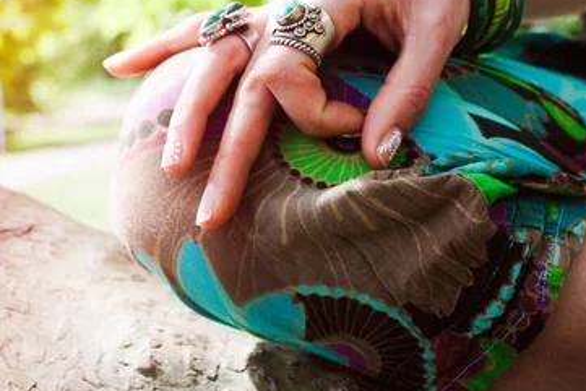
Seen from the camera, the ornate ring seen at <304, 30> lies at a depth of 42.4 cm.
Relative to the camera, point <75, 318> sits at a depth of 44.9 cm.
In camera coordinates, point <224, 55> has a depth of 43.2 cm.
From point <328, 244> to the ornate ring seen at <304, 30> it is 8.1 cm.
In this image, the depth of point <333, 5> is roughly 43.8 cm.
In this image, the depth of point <328, 244> is roughly 39.2 cm.
